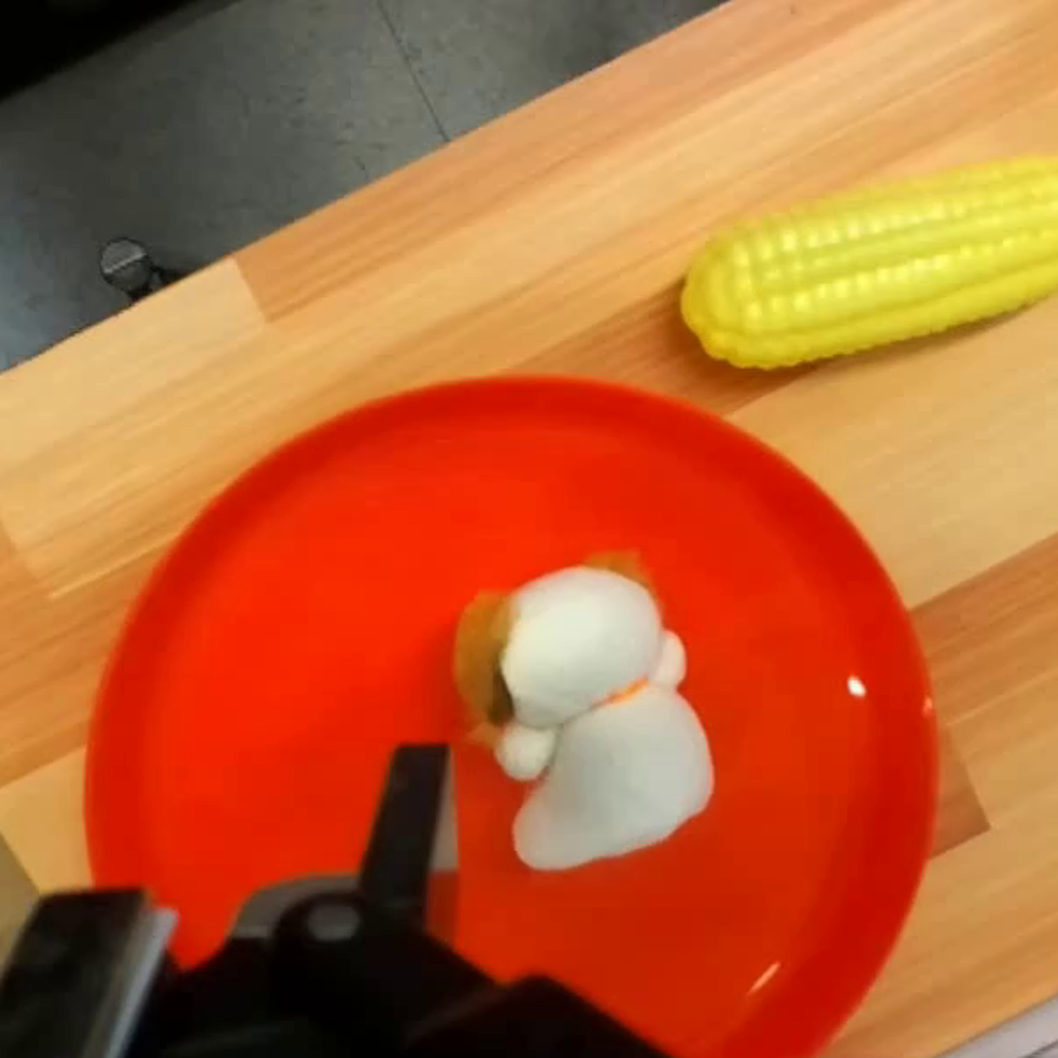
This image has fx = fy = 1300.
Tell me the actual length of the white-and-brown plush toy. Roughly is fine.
6 centimetres
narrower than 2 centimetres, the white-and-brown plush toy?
Nope
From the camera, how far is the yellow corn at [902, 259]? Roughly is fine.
26 centimetres
